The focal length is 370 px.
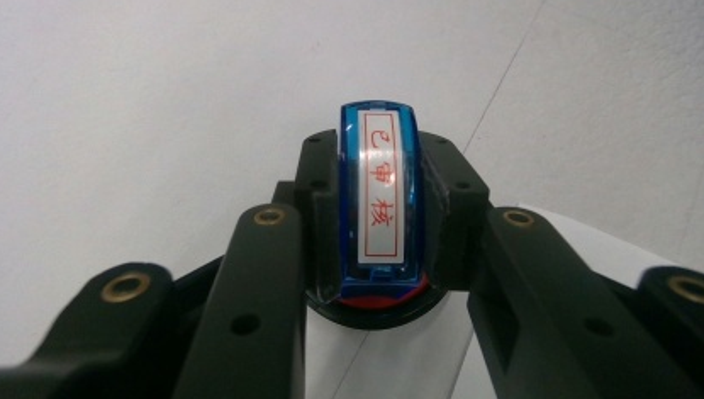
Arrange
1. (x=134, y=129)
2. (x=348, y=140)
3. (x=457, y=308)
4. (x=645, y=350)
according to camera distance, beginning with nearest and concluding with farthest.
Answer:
1. (x=645, y=350)
2. (x=348, y=140)
3. (x=457, y=308)
4. (x=134, y=129)

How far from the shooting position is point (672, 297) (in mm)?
61

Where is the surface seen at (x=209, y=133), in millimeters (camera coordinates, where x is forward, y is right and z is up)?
(166, -64, 30)

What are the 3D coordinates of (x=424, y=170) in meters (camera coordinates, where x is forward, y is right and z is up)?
(0.100, 0.020, 0.008)

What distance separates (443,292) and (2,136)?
8.10 inches

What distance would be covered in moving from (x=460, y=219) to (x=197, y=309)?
0.059 m

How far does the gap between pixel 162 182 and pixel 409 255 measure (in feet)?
0.382

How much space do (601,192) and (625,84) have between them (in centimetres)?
5.9

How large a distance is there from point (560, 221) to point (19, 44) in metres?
0.270

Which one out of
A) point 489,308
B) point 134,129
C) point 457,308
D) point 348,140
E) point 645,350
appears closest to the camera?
point 645,350

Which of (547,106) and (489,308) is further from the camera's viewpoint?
(547,106)

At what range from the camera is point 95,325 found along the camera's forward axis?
0.053m

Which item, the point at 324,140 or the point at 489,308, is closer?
the point at 489,308

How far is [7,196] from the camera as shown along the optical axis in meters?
0.157

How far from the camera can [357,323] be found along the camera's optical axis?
0.403 ft

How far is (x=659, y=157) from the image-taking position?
0.159m

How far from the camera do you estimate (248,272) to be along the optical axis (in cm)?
6.4

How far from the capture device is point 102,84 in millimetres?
176

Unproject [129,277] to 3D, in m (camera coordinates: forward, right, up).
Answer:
(0.063, -0.039, -0.014)

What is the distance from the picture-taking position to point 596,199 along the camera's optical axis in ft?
0.500

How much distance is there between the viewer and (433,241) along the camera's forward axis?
0.302 feet

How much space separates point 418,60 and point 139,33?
0.465ft

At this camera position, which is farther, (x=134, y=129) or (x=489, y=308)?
(x=134, y=129)
